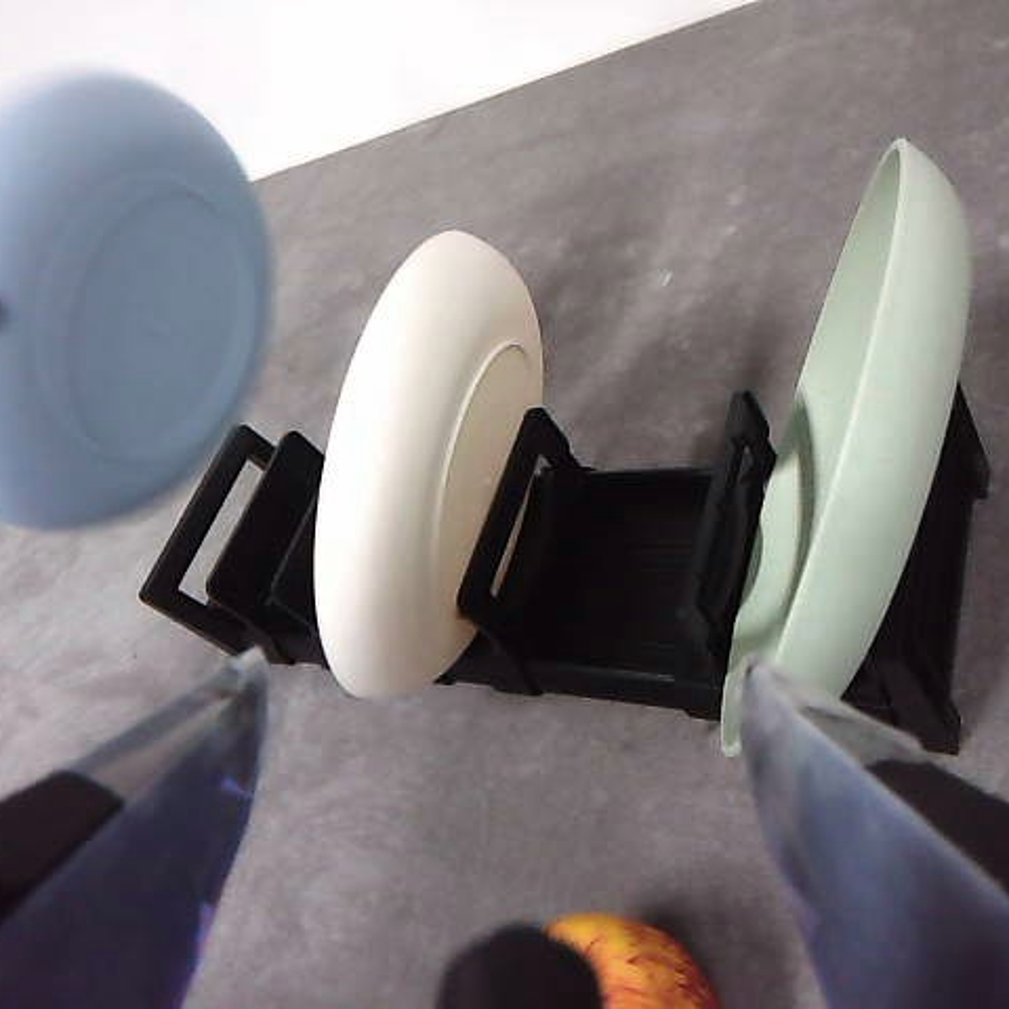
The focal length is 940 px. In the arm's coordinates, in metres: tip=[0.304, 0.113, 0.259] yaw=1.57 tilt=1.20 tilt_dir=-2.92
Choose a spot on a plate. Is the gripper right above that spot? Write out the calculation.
Plate: at (91, 326)
Spot straight below the gripper: below the picture
Gap right in the picture ~ -0.154 m
Gap up in the picture ~ 0.184 m
Picture right, in the arm's axes = (cos(yaw), sin(yaw)) = (cos(1.57), sin(1.57)) = (0.001, 1.000)
Picture up, in the arm's axes = (-sin(yaw), cos(yaw)) = (-1.000, 0.001)
Move = gap right * picture right + gap up * picture up = -0.154 * (0.001, 1.000) + 0.184 * (-1.000, 0.001) = (-0.184, -0.154) m
Goal = tip + move = (0.304, 0.113) + (-0.184, -0.154) = (0.120, -0.041) m
Distance to move = sqrt((-0.184)**2 + (-0.154)**2) = 0.240 m
Lined up (within 0.02 m)? 0.240 >= 0.02, so no
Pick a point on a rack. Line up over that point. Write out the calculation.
Rack: at (595, 589)
Spot straight below the gripper: below the picture
Gap right in the picture ~ -0.076 m
Gap up in the picture ~ 0.209 m
Picture right, in the arm's axes = (cos(yaw), sin(yaw)) = (cos(1.57), sin(1.57)) = (0.001, 1.000)
Picture up, in the arm's axes = (-sin(yaw), cos(yaw)) = (-1.000, 0.001)
Move = gap right * picture right + gap up * picture up = -0.076 * (0.001, 1.000) + 0.209 * (-1.000, 0.001) = (-0.209, -0.076) m
Goal = tip + move = (0.304, 0.113) + (-0.209, -0.076) = (0.095, 0.037) m
Distance to move = sqrt((-0.209)**2 + (-0.076)**2) = 0.222 m
Lined up already (within 0.02 m)? 0.222 >= 0.02, so no
